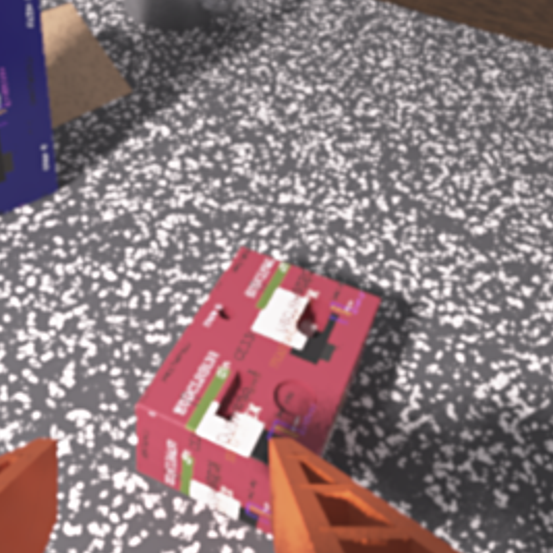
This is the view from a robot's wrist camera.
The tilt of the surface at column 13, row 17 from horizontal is 90°.
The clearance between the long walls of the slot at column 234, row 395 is 0.7 cm.
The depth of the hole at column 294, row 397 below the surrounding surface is 0.3 cm.
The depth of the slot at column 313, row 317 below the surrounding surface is 1.3 cm.
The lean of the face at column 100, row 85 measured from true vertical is 57°.
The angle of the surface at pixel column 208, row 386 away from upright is 90°.
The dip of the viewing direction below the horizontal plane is 45°.
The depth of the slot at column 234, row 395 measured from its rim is 0.7 cm.
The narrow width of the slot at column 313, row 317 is 1.1 cm.
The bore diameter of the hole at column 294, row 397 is 1.6 cm.
